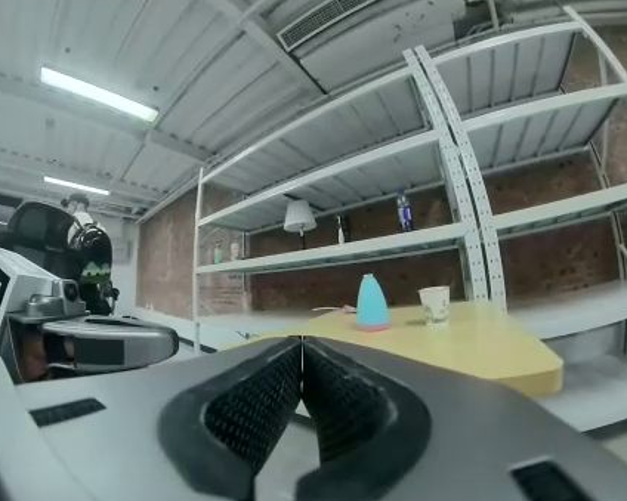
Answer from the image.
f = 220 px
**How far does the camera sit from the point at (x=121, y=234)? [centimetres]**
Estimated at 453.2 centimetres.

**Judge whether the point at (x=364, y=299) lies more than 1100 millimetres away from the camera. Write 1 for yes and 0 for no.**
0

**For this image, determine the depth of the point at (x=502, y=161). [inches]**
Close to 42.2 inches.

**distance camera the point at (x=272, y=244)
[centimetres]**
Close to 217.1 centimetres.

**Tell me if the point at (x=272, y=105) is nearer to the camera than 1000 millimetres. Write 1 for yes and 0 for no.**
0

